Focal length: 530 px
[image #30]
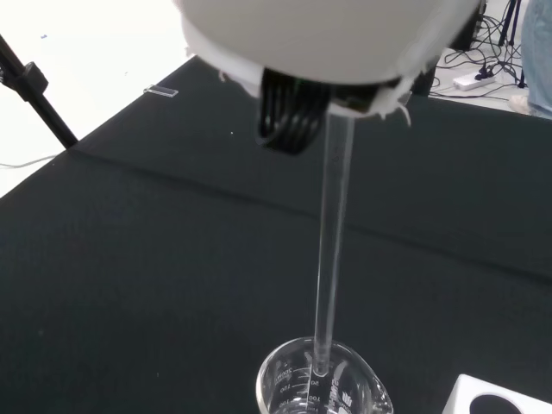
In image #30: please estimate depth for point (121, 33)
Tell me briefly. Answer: I'd say 266.0 cm.
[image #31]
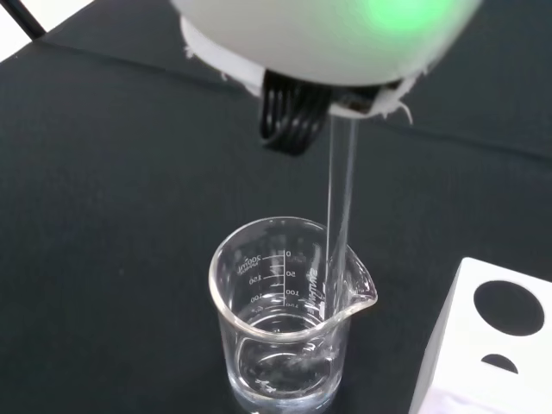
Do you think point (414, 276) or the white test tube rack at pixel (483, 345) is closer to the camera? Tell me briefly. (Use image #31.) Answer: The white test tube rack at pixel (483, 345), it seems.
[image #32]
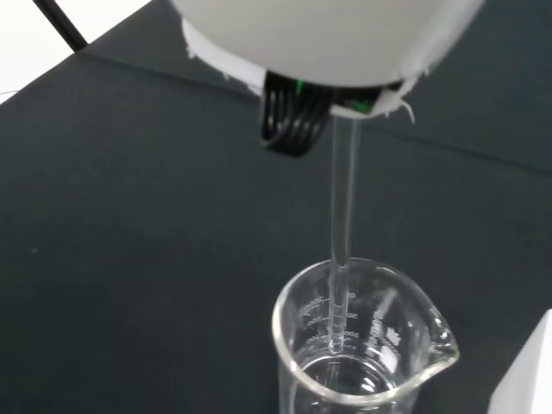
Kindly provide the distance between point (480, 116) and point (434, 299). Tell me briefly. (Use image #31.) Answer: Close to 20.9 cm.
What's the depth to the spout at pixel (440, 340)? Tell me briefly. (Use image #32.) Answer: About 21.5 cm from the camera.
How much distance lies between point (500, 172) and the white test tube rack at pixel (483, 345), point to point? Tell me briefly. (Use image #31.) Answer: Approximately 23.4 cm.
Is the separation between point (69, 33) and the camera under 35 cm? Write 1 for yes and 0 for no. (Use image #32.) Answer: 0
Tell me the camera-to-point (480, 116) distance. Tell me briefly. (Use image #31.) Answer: Depth: 47.3 cm.
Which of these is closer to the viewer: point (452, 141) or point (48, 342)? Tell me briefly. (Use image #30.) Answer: Point (48, 342) is closer.
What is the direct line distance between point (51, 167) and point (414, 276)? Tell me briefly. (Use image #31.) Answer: Close to 29.2 cm.
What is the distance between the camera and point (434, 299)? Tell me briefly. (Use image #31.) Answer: Depth: 33.9 cm.
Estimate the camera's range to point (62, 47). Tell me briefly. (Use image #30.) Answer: I'd say 251.2 cm.
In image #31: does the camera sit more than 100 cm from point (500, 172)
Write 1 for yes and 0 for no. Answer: 0
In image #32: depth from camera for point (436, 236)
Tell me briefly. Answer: Somewhere near 37.4 cm.
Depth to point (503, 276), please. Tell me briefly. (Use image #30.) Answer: It's 49.6 cm away.
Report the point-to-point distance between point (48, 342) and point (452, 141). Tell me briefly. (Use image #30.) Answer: My estimate is 52.0 cm.
